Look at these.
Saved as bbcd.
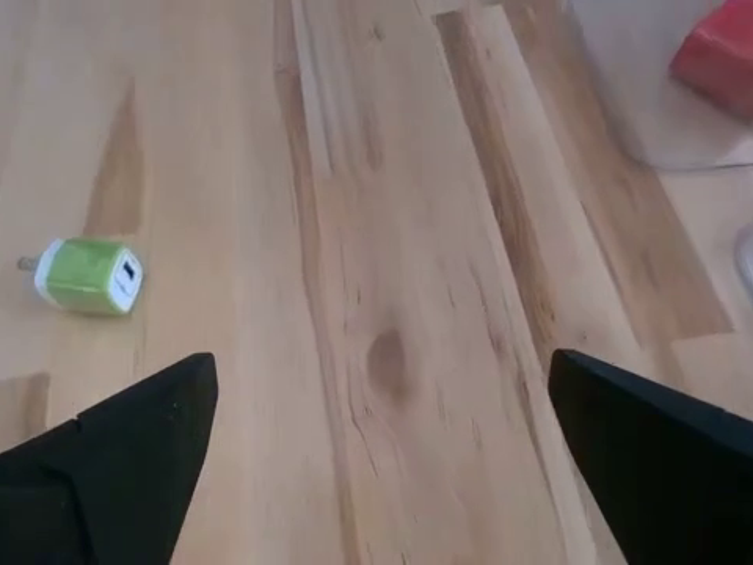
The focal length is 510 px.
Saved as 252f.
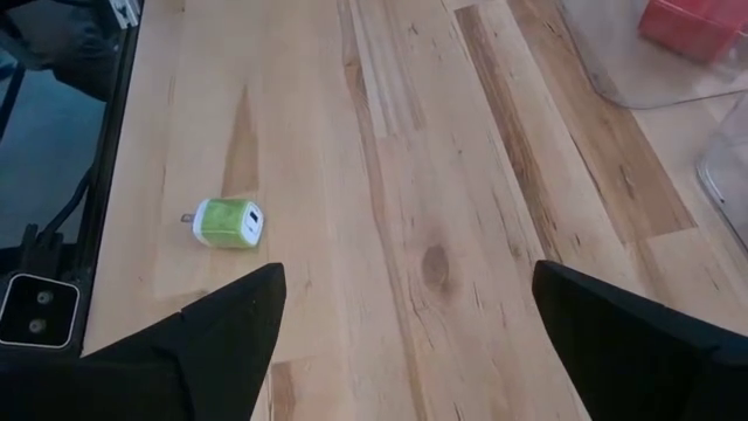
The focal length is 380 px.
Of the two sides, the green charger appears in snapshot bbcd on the left.
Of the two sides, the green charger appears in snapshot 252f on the left.
